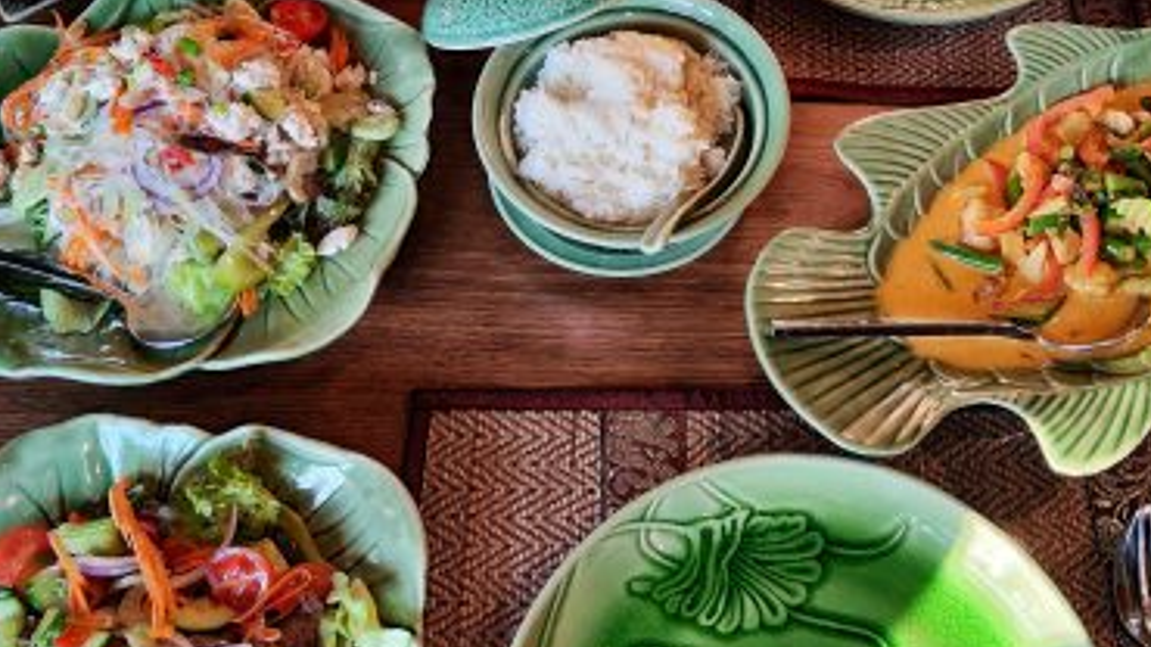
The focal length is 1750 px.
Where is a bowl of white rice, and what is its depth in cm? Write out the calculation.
Position in the image: (636, 122)
Endpoints: (477, 147), (788, 94)
Size in the image = √((788 - 477)² + (147 - 94)²) = 315 px
True size ≈ 17.2 cm
Distance from the camera = focal length × true size / size in the image = 1750 × 17.2 / 315 = 95.6 cm
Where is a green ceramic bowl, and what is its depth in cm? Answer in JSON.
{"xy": [937, 157], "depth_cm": 95.9}
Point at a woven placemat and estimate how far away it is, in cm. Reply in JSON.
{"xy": [885, 45], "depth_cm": 105.2}
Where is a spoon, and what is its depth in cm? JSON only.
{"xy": [135, 312], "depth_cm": 90.0}
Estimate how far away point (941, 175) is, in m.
0.963
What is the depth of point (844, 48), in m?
1.049
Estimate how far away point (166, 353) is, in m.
0.895
